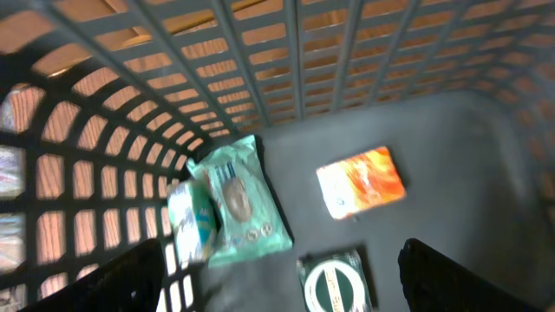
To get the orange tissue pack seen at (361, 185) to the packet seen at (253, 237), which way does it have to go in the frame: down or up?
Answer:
Down
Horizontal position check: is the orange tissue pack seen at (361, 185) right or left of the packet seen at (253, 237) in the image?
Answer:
Right
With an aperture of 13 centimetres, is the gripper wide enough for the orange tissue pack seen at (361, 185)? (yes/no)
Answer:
Yes
